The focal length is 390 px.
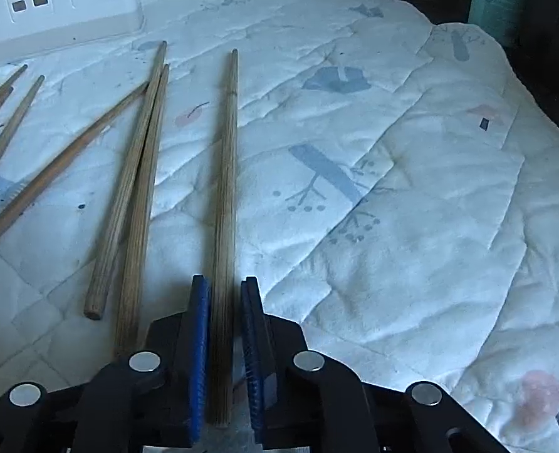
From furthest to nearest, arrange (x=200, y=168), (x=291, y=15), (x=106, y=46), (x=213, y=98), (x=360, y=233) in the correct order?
(x=291, y=15) → (x=106, y=46) → (x=213, y=98) → (x=200, y=168) → (x=360, y=233)

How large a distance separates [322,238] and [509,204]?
98 millimetres

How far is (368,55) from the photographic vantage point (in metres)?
0.260

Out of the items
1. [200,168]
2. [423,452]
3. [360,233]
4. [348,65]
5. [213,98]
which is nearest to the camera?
[423,452]

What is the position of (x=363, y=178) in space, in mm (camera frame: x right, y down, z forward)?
(38, -21, 172)

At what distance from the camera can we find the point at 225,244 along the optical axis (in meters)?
0.141

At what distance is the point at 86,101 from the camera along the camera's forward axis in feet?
0.701

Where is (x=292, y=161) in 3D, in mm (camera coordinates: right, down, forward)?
(6, -30, 175)

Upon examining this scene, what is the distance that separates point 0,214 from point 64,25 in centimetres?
22.3

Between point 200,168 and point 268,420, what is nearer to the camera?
point 268,420

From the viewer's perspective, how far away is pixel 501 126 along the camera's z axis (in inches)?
8.30

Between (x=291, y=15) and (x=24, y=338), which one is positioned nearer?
(x=24, y=338)

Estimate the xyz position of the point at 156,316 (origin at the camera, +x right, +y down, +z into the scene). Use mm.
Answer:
(-40, 31, 121)

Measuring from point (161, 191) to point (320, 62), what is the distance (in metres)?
0.156

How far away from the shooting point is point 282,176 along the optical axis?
169mm

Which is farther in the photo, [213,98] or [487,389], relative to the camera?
[213,98]

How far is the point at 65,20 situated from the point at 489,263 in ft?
1.172

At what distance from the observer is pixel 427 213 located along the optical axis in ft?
0.514

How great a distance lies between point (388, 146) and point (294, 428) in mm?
152

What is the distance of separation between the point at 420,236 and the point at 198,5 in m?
0.341

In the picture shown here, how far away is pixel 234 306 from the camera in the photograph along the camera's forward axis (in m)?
0.126

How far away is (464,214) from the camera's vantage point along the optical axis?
0.157 m

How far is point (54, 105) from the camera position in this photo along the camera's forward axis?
0.693 feet
